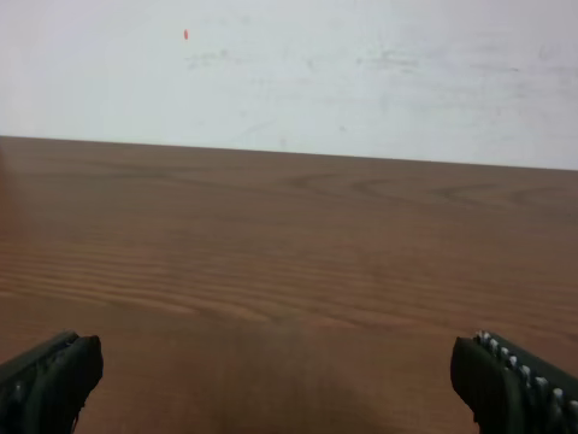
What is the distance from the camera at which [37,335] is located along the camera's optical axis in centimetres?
29.9

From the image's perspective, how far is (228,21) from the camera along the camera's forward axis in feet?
1.751

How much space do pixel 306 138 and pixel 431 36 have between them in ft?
0.720

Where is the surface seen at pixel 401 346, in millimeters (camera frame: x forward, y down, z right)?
(305, 101, 87)

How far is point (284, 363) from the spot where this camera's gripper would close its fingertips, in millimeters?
207

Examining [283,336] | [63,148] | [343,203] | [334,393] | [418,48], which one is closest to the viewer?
[334,393]

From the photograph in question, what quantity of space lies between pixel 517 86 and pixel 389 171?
209mm

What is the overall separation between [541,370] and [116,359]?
0.285m

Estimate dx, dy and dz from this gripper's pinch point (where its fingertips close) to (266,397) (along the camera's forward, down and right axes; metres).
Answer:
(0.170, 0.089, -0.012)

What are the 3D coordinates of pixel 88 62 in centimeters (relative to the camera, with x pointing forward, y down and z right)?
(57.4, -23.1, -30.0)

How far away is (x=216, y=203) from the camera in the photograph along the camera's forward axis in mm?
482

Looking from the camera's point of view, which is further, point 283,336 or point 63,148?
point 63,148

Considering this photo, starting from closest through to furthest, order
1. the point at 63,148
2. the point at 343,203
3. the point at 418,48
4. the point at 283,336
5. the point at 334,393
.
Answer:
the point at 334,393
the point at 283,336
the point at 343,203
the point at 418,48
the point at 63,148

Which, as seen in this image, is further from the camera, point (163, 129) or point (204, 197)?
point (163, 129)

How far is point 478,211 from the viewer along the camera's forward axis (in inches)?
19.11

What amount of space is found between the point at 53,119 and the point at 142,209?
0.303 m

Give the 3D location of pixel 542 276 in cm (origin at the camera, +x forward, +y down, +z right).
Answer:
(38.3, 5.8, 24.7)

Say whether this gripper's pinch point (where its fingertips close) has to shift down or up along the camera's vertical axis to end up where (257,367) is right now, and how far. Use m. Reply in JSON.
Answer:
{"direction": "down", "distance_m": 0.076}

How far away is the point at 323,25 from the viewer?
1.733ft

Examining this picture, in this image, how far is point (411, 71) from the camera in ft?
1.803

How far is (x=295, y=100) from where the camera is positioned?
0.582 m

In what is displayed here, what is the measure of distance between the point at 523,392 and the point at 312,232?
36.5 cm

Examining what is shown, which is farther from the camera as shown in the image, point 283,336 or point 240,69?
point 240,69

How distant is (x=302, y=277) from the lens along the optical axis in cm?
37.0

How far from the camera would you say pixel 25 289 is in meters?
0.343

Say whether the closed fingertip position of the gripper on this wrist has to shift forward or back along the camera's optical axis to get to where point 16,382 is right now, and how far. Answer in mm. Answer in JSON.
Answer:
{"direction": "back", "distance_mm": 29}

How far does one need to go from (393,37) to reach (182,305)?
1.443 feet
